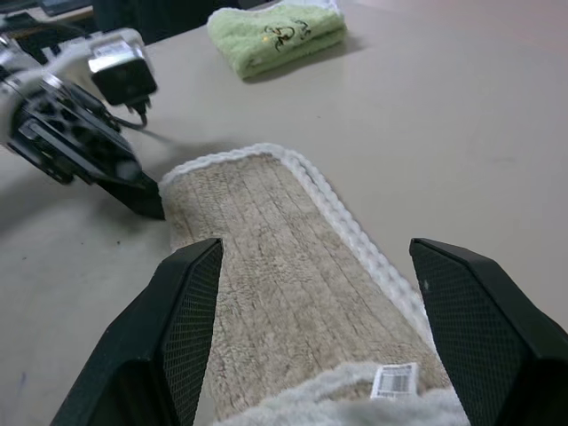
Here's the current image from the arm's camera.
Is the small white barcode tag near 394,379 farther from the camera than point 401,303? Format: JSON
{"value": false}
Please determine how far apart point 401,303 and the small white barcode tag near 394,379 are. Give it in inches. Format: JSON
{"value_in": 1.6}
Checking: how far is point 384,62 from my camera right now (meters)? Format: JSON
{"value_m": 0.393}
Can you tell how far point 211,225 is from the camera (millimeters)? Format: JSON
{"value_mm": 243}
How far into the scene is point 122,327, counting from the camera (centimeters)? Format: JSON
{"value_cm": 6.2}
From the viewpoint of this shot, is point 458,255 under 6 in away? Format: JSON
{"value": true}
